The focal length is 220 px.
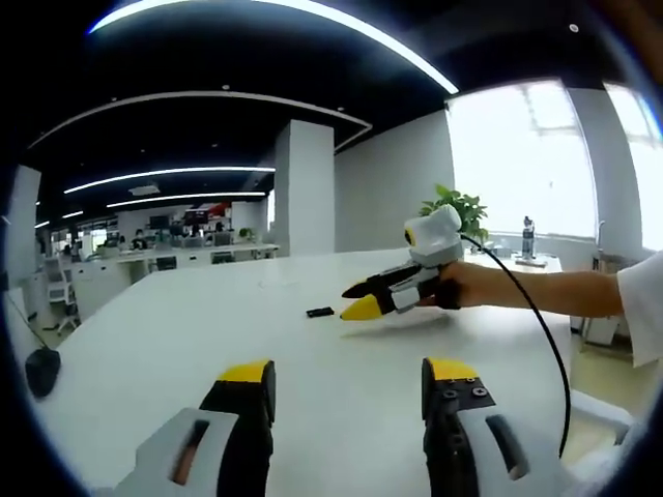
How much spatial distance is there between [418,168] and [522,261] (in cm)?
217.5

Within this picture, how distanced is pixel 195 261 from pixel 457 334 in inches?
98.50

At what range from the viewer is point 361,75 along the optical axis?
1.836 m

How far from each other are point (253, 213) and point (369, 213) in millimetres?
3236

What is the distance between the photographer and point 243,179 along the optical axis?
483.6 cm

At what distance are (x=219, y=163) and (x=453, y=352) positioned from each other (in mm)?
5137

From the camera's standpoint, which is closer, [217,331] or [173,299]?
[217,331]

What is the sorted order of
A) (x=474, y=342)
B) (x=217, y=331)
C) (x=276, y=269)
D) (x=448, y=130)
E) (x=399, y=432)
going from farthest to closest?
1. (x=448, y=130)
2. (x=276, y=269)
3. (x=217, y=331)
4. (x=474, y=342)
5. (x=399, y=432)

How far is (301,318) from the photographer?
0.321 metres

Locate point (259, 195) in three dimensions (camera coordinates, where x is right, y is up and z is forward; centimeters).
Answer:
(-207.2, 165.7, 509.9)

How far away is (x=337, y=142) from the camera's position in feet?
11.733

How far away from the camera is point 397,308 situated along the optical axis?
0.277 meters

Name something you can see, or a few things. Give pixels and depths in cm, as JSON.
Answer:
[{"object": "square white pillar", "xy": [304, 186], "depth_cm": 293.7}, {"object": "leafy green potted plant", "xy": [461, 207], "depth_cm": 93.0}, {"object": "dark bottle", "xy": [526, 236], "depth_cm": 91.9}]

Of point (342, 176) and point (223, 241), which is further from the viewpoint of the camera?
point (342, 176)

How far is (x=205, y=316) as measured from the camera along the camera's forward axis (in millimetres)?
297

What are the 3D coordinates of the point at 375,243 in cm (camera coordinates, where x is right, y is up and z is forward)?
(52.4, 26.4, 337.7)

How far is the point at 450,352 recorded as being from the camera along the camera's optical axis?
20.6 cm

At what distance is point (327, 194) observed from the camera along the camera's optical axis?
3.151 meters
